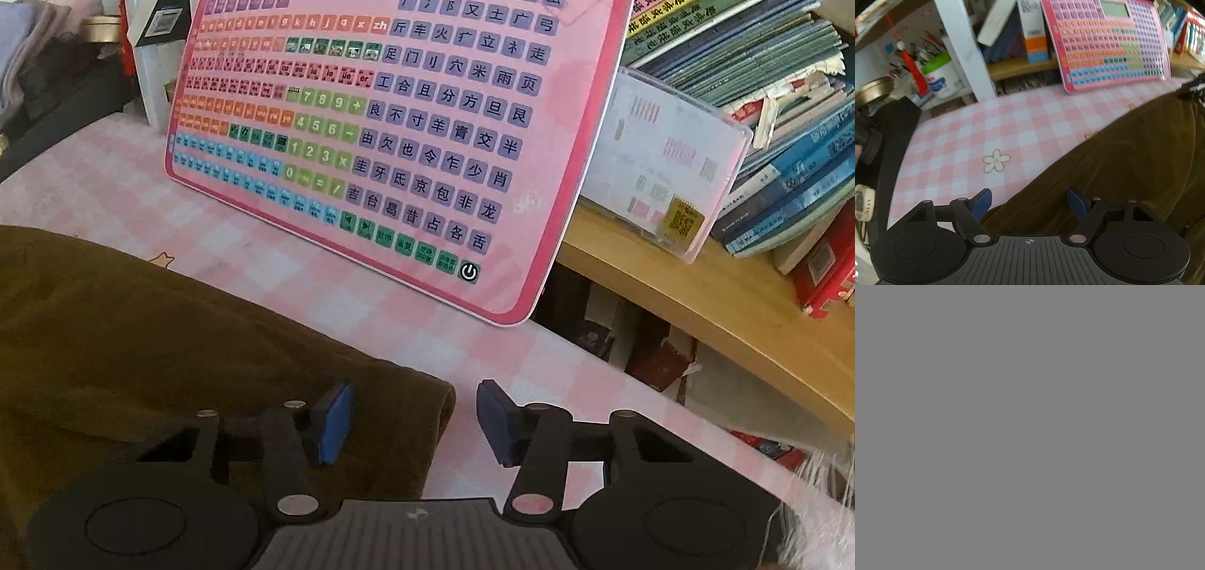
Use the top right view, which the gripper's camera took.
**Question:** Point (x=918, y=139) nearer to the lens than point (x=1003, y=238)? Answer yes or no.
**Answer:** no

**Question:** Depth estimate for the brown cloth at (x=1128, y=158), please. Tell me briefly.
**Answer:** Roughly 166 millimeters from the viewpoint.

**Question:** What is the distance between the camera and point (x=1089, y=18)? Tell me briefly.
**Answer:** 211 millimeters or so.

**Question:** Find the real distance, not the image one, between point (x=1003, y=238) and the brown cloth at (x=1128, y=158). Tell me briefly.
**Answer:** approx 167 millimeters

